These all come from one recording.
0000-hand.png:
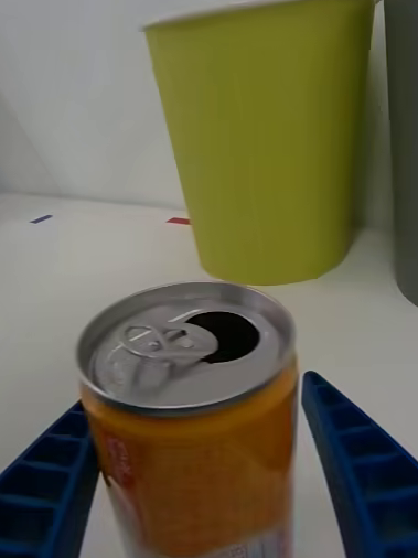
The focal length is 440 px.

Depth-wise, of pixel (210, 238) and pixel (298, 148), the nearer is pixel (298, 148).
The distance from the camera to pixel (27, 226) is 65.6 cm.
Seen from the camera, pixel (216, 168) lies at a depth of 36.2 cm.
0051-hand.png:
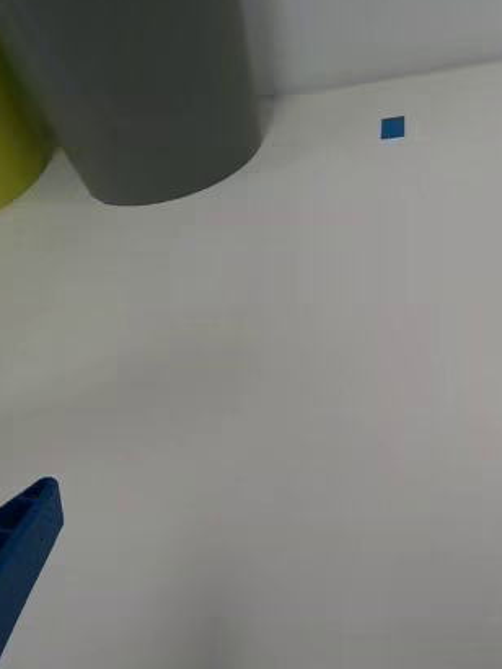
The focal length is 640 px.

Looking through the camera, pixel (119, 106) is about 44.4 cm away.
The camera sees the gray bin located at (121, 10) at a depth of 39.9 cm.
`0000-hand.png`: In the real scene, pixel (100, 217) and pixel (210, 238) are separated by 29.4 cm, point to point.
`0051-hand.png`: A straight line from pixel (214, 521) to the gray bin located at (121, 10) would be 31.6 cm long.
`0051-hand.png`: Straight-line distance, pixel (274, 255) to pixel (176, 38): 16.1 cm.
